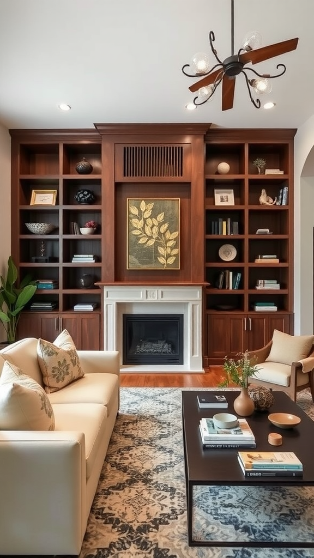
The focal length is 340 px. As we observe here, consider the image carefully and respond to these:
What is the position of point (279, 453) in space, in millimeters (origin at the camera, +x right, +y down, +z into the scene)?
(613, 875, 1684)

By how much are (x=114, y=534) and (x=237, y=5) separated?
331 cm

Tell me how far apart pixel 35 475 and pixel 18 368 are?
74 cm

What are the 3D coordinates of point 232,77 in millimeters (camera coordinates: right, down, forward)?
(496, -1322, 2207)

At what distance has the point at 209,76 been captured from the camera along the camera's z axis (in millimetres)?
2227

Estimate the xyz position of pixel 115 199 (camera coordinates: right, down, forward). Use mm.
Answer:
(-570, -1106, 4656)

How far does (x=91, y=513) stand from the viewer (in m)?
1.83

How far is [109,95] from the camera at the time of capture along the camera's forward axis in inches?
141

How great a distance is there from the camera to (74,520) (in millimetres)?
1477

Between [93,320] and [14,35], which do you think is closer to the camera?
[14,35]

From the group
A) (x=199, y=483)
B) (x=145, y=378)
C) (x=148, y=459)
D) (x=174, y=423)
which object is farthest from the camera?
(x=145, y=378)

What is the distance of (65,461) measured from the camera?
1.46 m

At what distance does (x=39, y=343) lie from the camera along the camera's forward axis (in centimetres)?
247

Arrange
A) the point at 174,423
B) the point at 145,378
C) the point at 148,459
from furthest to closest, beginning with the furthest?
the point at 145,378
the point at 174,423
the point at 148,459

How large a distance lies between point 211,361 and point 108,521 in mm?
3105

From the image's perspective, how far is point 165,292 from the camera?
4.49 metres

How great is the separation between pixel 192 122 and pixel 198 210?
3.62 feet

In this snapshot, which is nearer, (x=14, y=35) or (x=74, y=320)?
(x=14, y=35)

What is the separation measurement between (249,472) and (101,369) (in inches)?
66.6

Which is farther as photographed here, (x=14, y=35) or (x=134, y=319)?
(x=134, y=319)

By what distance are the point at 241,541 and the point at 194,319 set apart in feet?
9.71

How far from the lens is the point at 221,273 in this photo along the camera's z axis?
480cm

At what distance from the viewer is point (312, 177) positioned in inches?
177
